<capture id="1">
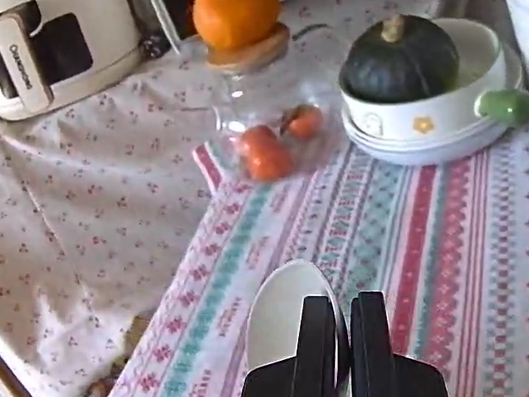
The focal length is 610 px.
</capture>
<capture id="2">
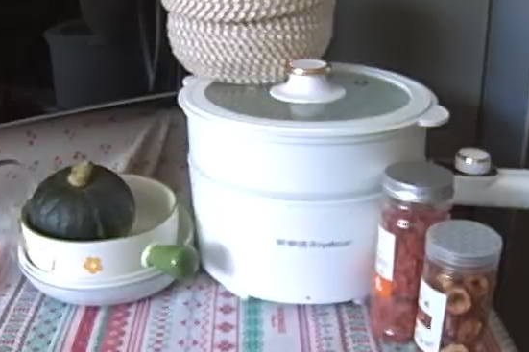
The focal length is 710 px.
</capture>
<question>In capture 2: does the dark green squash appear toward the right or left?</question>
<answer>Left.</answer>
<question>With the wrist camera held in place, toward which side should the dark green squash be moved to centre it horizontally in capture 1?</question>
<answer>Left.</answer>
